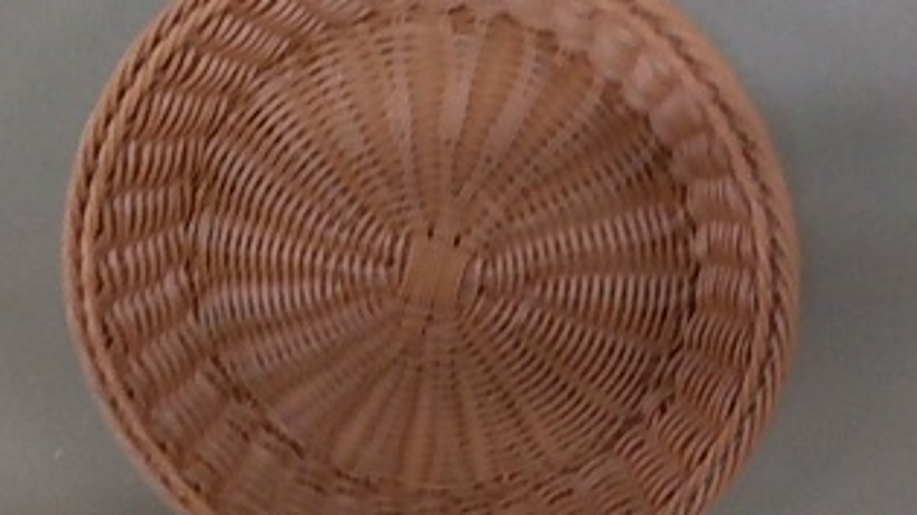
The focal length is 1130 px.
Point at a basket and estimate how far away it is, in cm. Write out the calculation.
Pixel: (426, 254)
Edge pixels: (65, 263), (799, 263)
Size in pixels = 799 − 65 = 734 px
Actual size ≈ 28.9 cm
Depth = focal length × actual size ÷ size in pixels = 1130 × 28.9 ÷ 734 = 44.5 cm
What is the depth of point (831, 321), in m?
0.501
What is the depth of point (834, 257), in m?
0.491
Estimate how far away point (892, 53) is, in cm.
46.3
